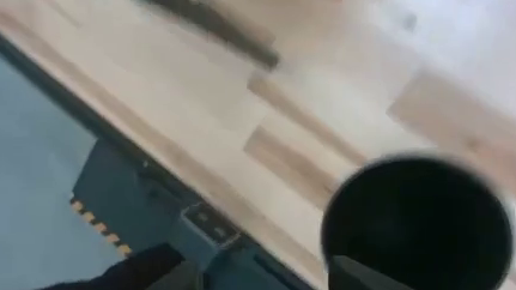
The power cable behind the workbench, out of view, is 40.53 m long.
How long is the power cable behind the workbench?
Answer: The power cable is 40.53 m long.
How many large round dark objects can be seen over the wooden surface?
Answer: One
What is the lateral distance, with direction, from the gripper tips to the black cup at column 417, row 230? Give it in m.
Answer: 0.073m right.
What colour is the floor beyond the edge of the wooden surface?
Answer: Bluish grey
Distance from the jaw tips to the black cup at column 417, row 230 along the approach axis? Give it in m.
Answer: Roughly 0.061m.
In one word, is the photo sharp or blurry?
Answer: Blurry
